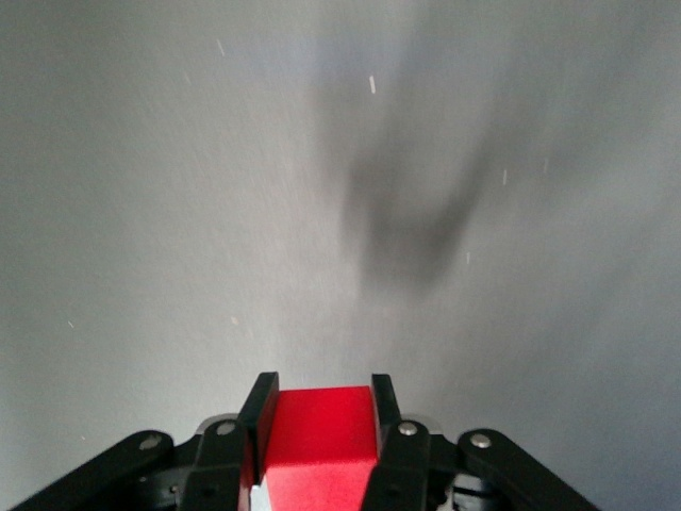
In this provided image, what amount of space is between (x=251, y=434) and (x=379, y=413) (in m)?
0.040

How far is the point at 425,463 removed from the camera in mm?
99

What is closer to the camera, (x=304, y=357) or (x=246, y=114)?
(x=246, y=114)

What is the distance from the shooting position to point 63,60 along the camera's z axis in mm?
175

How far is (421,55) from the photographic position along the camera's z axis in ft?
0.530

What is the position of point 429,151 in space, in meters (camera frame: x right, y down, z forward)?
(0.037, -0.046, 0.179)

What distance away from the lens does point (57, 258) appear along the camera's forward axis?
0.735 feet

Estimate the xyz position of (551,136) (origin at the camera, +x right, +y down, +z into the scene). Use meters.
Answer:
(0.087, -0.050, 0.171)

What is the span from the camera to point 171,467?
4.22 inches

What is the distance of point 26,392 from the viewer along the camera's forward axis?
0.920ft

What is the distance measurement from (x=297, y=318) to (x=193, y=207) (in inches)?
3.20

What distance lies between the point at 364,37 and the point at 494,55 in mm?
51

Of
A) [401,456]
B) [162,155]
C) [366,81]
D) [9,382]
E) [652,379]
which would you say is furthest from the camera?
[9,382]

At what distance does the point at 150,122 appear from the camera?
18.4 centimetres

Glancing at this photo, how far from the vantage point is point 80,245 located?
21.9 cm

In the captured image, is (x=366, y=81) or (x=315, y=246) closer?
(x=366, y=81)

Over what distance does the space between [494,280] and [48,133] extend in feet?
0.740

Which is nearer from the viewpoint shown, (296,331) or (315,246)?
(315,246)

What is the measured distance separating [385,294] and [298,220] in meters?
0.060

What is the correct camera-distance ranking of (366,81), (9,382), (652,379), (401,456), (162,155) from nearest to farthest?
(401,456) → (366,81) → (162,155) → (652,379) → (9,382)

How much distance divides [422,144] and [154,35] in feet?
0.393

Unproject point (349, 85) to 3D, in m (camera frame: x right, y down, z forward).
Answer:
(0.003, -0.071, 0.169)

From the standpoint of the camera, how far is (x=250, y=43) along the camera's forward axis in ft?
0.541
